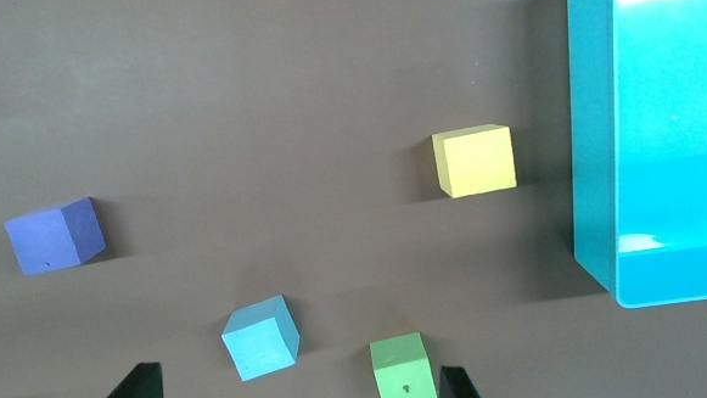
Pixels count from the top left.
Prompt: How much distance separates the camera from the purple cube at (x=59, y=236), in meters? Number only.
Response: 0.471

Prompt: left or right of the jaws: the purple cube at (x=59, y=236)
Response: left

